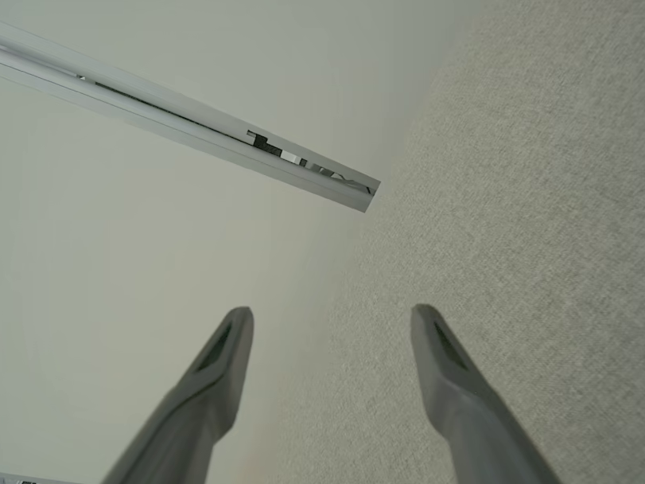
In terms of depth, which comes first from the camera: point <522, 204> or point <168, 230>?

Point <522, 204>.

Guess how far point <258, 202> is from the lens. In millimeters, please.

733 mm.

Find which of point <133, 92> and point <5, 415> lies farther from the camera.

Point <5, 415>.

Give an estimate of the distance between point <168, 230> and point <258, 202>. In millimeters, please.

176 mm.

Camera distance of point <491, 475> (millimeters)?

60 mm.

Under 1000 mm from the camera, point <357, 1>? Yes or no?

Yes.

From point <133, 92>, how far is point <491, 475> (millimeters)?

722 mm.

